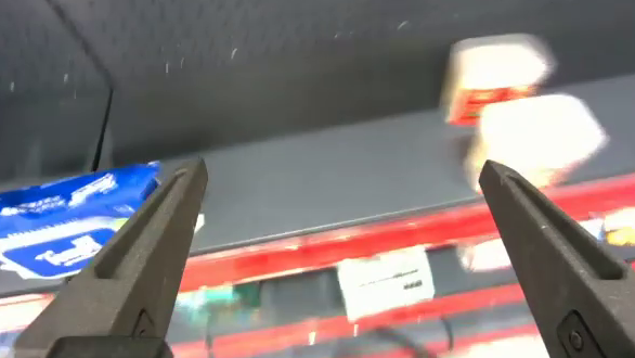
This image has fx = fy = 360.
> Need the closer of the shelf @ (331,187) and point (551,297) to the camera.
point (551,297)
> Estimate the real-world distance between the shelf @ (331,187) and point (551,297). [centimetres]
31cm
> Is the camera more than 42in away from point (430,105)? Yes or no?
no
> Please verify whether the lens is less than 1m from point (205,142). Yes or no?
yes
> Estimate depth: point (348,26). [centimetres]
53cm
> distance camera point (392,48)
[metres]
0.54m
